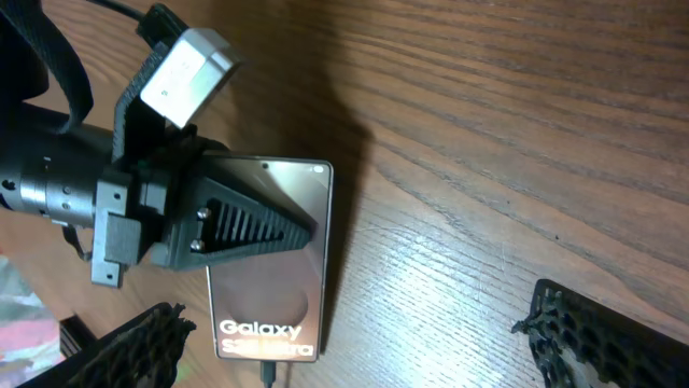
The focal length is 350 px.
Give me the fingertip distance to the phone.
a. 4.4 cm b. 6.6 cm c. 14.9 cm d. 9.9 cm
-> c.
